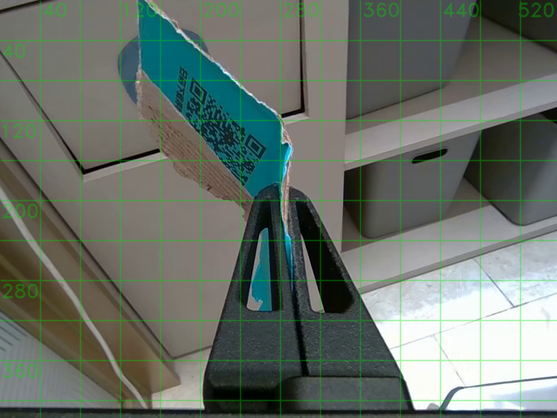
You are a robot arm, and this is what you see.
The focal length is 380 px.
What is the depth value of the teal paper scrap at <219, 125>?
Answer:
roughly 131 mm
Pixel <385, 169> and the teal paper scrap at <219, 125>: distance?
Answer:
roughly 717 mm
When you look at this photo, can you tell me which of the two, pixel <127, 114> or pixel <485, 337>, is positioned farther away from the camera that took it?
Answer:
pixel <485, 337>
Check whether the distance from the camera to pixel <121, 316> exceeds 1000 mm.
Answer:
nope
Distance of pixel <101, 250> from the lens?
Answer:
roughly 538 mm
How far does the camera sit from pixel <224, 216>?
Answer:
roughly 578 mm
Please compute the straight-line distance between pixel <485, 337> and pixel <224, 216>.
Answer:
roughly 658 mm
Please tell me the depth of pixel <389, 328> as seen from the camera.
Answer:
roughly 882 mm
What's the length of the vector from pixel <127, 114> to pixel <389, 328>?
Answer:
roughly 731 mm
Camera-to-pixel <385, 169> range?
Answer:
roughly 804 mm
